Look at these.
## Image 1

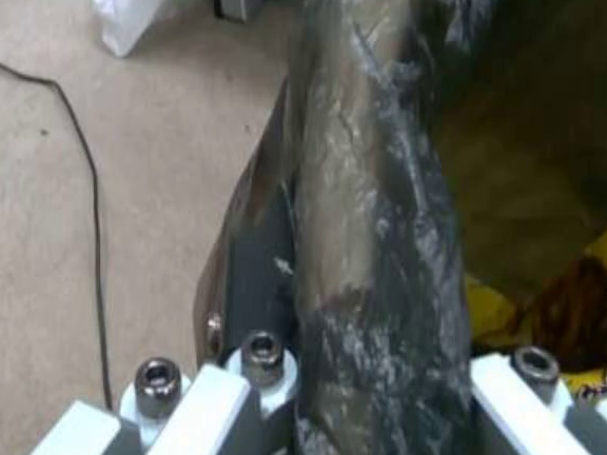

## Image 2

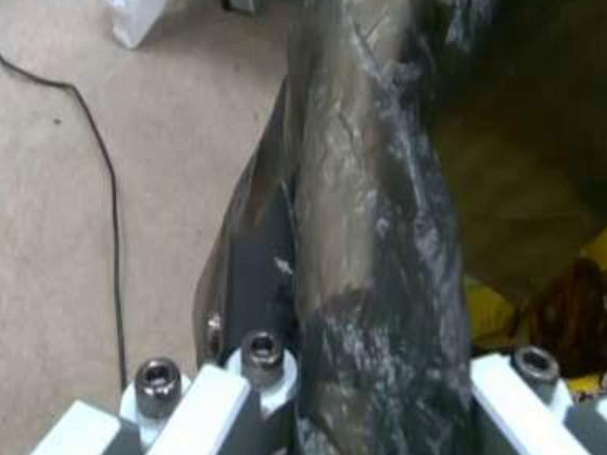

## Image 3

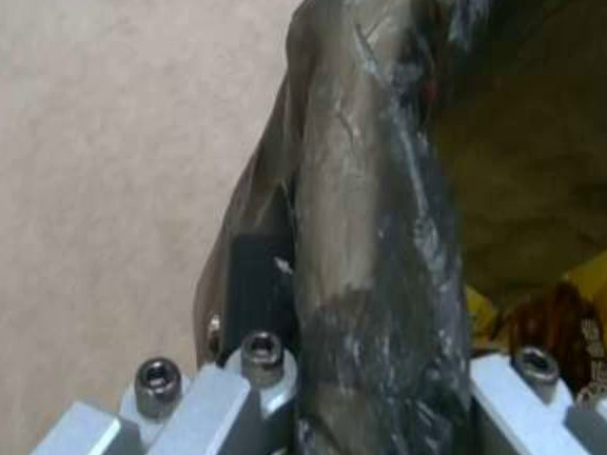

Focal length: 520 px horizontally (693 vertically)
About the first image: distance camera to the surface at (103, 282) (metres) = 0.609
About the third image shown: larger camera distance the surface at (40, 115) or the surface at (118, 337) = surface at (40, 115)
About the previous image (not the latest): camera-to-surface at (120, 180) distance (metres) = 0.704
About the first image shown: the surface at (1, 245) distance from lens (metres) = 0.628
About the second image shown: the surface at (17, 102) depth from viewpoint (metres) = 0.785
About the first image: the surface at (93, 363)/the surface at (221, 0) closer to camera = surface at (93, 363)
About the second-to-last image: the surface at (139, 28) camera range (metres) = 0.858
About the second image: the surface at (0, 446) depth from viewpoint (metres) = 0.502
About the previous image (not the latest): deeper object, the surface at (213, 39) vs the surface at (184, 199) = surface at (213, 39)
